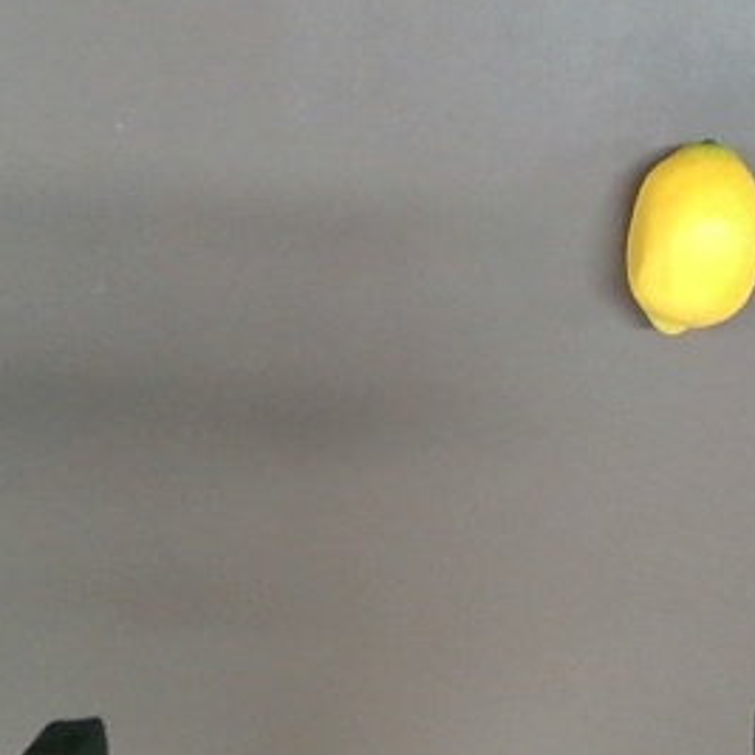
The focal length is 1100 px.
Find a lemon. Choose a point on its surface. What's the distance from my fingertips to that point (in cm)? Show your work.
Where the fingertips would meet: pixel (432, 733), depth: about 16.4 cm
Lemon: pixel (697, 253), depth: about 49.5 cm
Forward = object depth - fingertip depth = 49.5 - 16.4 = 33.1 cm
Right of the fingertips: about 9.7 cm
Down from the fingertips: about -9.7 cm
Straight-line distance = sqrt(forward^2 + right^2 + down^2) = sqrt(33.1^2 + 9.7^2 + (-9.7)^2) = 35.8 cm
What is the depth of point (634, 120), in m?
0.538
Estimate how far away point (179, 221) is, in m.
0.547
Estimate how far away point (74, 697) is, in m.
0.607
